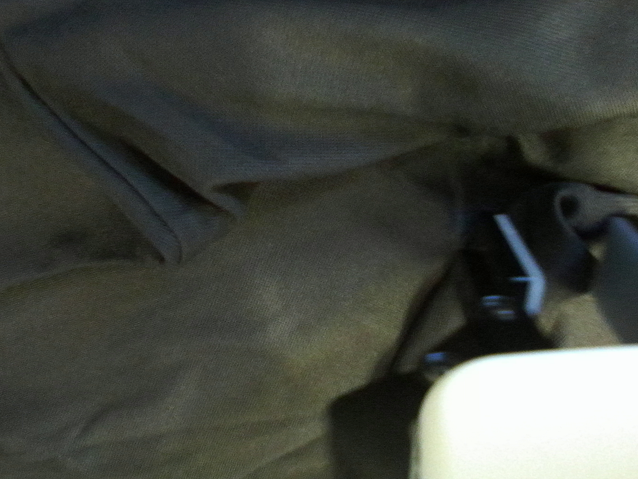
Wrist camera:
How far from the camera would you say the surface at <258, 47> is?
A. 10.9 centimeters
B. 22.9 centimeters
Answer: A.
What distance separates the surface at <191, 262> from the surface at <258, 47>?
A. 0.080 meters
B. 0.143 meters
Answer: A.
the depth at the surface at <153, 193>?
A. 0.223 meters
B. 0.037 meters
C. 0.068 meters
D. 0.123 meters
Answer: D.
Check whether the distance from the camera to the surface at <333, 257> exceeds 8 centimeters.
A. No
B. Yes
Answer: B.
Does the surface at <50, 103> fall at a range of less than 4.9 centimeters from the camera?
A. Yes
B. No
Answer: B.
